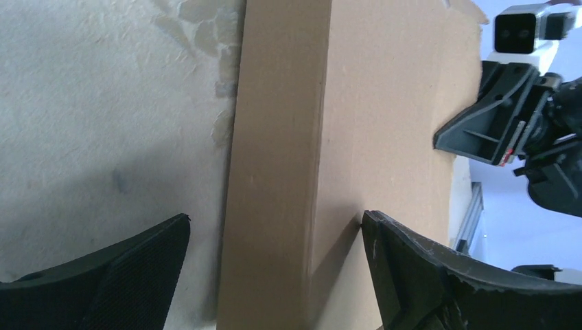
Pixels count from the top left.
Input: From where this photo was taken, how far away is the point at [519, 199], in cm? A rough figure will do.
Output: 67
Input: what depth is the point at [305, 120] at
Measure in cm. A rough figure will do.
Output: 13
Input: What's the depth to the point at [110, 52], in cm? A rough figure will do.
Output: 13
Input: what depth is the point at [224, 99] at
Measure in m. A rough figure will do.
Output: 0.17
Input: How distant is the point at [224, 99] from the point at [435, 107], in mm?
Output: 167
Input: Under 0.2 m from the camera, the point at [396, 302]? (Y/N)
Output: Y
